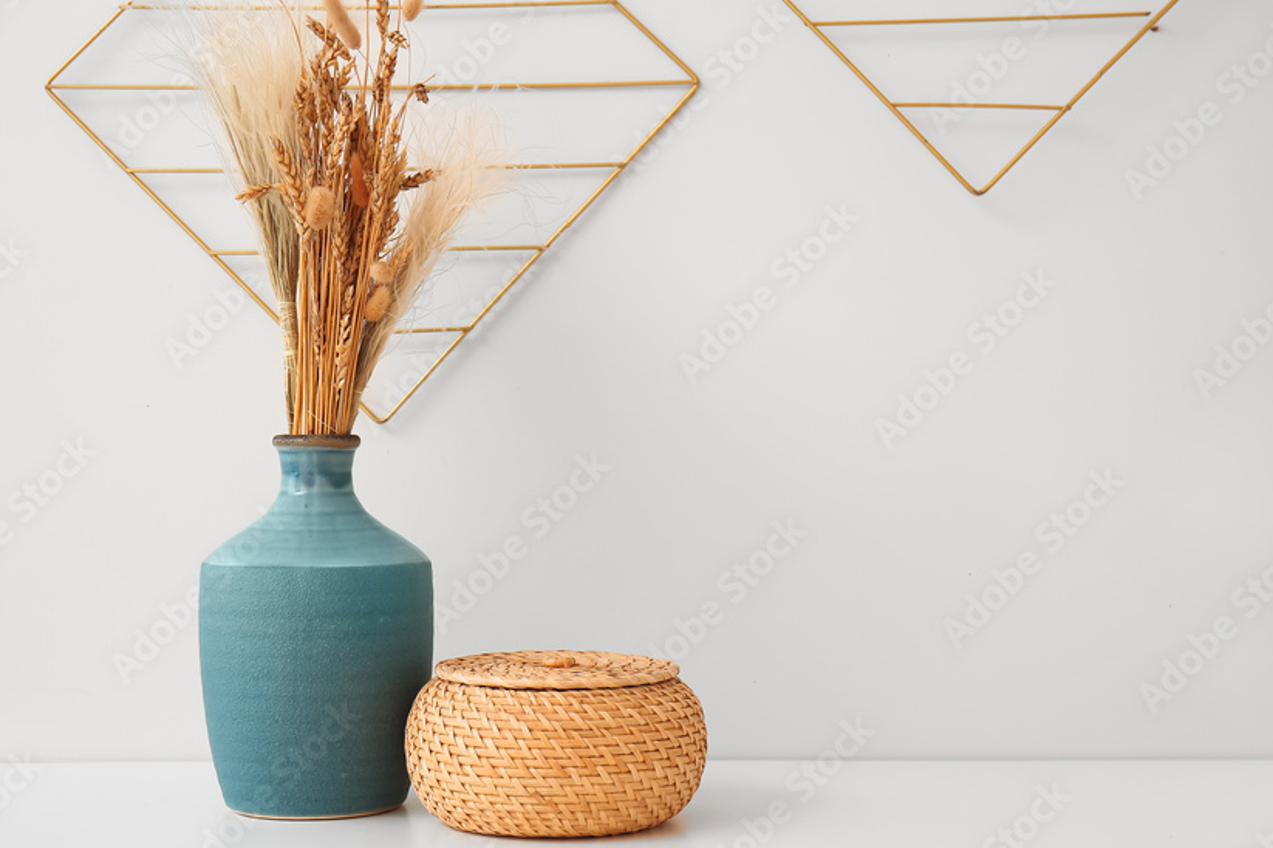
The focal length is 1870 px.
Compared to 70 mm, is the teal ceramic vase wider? yep
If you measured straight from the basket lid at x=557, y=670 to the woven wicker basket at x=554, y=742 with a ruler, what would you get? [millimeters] 63 mm
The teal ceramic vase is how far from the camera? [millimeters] 1191 mm
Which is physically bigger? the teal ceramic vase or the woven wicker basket the teal ceramic vase
